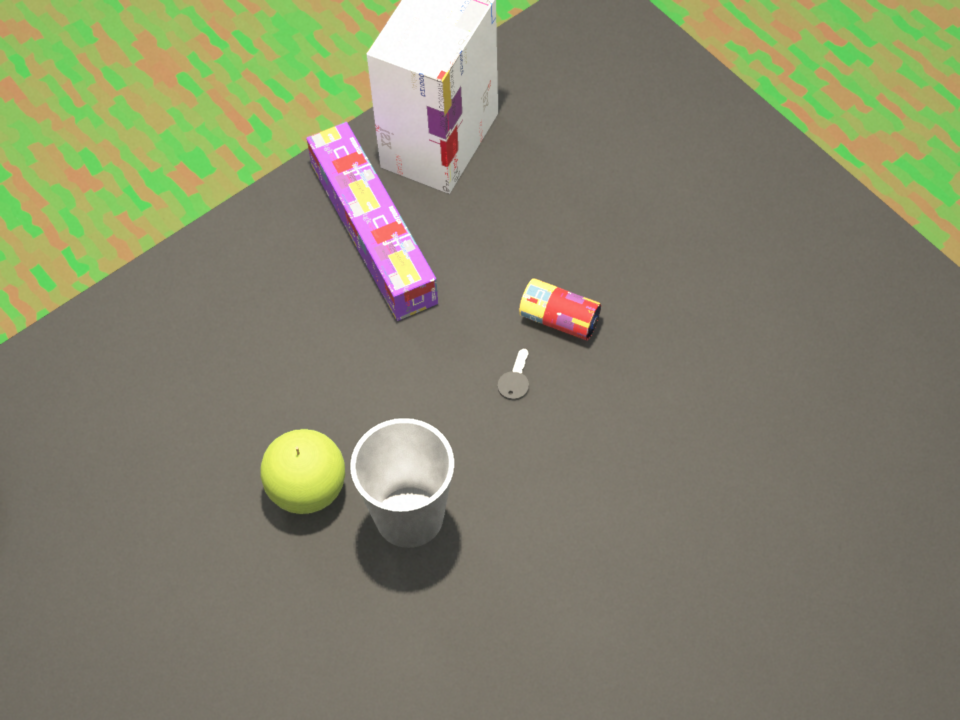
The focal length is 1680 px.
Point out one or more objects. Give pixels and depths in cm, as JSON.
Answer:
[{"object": "cup", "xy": [404, 479], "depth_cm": 133.2}]

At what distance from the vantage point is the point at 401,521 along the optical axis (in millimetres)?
1257

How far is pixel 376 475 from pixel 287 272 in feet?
0.778

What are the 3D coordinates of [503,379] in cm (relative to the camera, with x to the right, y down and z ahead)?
(1.9, 1.6, 139.0)

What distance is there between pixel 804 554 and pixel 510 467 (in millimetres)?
241

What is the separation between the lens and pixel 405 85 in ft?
4.542

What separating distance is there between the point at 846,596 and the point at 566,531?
0.221 m

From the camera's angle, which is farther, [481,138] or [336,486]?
[481,138]

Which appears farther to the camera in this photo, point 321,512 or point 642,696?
point 321,512

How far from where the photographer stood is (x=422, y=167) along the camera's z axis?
4.837 ft

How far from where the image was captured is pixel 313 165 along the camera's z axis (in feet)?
4.920

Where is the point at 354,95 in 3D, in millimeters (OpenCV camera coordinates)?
(-189, -398, 2531)

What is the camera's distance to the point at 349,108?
2518 mm

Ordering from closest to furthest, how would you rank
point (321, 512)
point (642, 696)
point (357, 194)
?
point (642, 696), point (321, 512), point (357, 194)

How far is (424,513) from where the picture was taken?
125.2 cm

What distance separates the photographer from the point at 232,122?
8.235 feet

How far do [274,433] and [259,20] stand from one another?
1380mm

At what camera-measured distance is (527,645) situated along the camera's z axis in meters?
1.276
